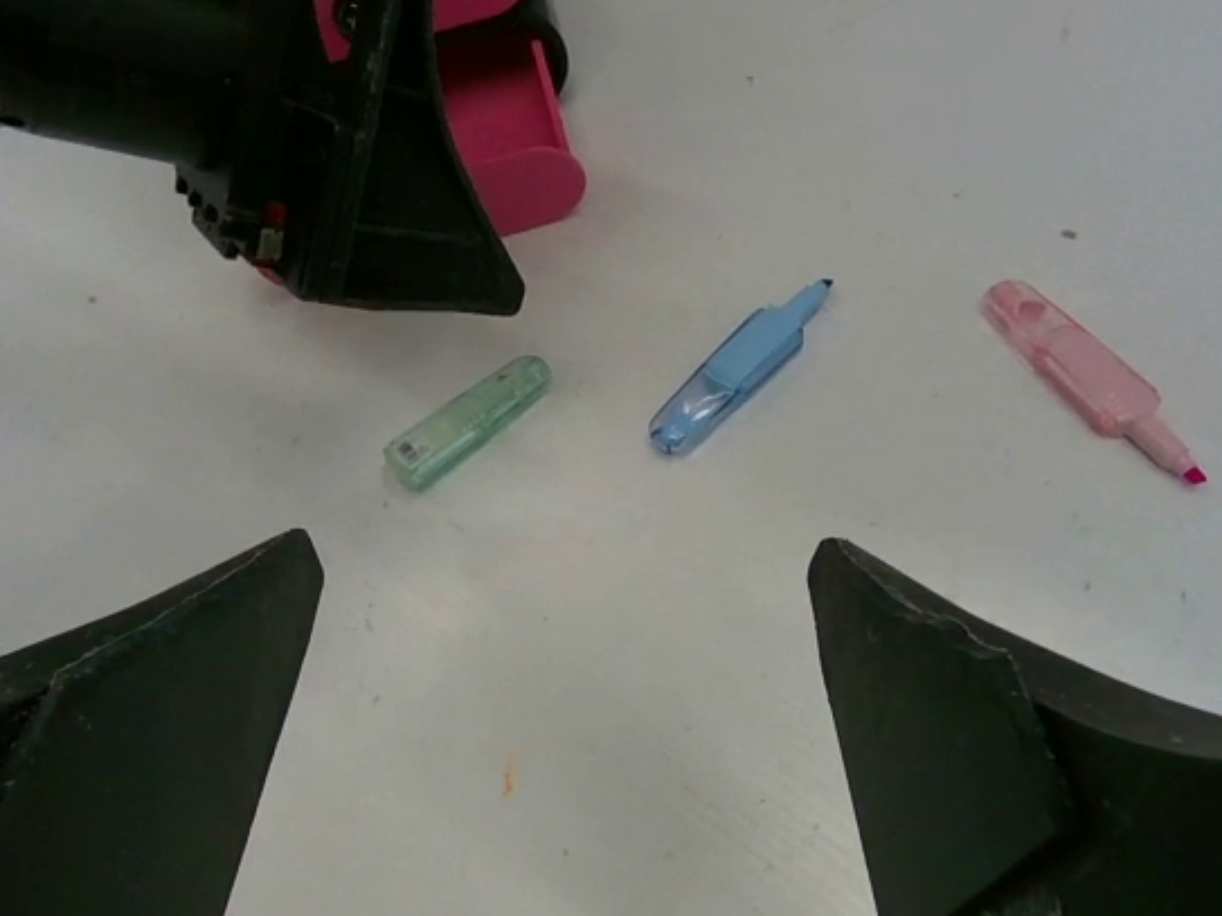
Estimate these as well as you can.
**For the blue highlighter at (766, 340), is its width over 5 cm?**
no

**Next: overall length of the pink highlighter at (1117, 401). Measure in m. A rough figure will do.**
Probably 0.12 m.

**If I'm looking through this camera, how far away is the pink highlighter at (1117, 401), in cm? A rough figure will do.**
It's roughly 34 cm from the lens.

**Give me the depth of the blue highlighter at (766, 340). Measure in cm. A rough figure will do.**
I'd say 39 cm.

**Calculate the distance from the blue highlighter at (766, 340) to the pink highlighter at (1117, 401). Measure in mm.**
Roughly 140 mm.

